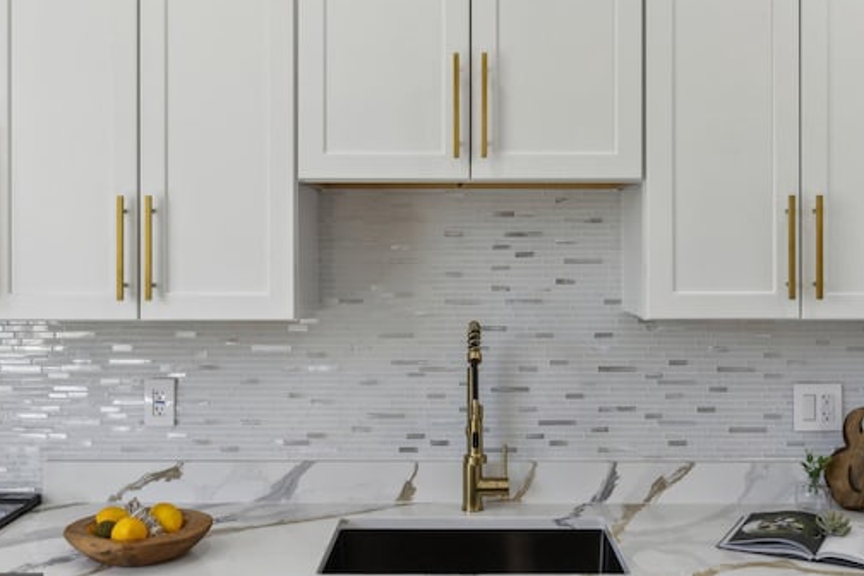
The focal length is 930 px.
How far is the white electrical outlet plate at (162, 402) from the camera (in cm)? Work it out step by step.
Opposite edges: (160, 378), (159, 428)
Physical span ≈ 11.9 cm
Apparent span = √((160 - 159)² + (428 - 378)²) = 50 px
Depth = focal length · physical span / apparent span = 930 · 11.9 / 50 = 221.3 cm
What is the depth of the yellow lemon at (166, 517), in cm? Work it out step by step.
Opposite edges: (151, 517), (184, 517)
Physical span ≈ 6.5 cm
Apparent span = 184 - 151 = 33 px
Depth = focal length · physical span / apparent span = 930 · 6.5 / 33 = 183.2 cm
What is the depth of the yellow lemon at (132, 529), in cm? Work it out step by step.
Opposite edges: (111, 530), (149, 530)
Physical span ≈ 7.2 cm
Apparent span = 149 - 111 = 38 px
Depth = focal length · physical span / apparent span = 930 · 7.2 / 38 = 176.2 cm
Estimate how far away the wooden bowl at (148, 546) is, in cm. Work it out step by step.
Opposite edges: (63, 536), (213, 524)
Physical span ≈ 28.2 cm
Apparent span = √((213 - 63)² + (536 - 524)²) = 150 px
Depth = focal length · physical span / apparent span = 930 · 28.2 / 150 = 174.8 cm
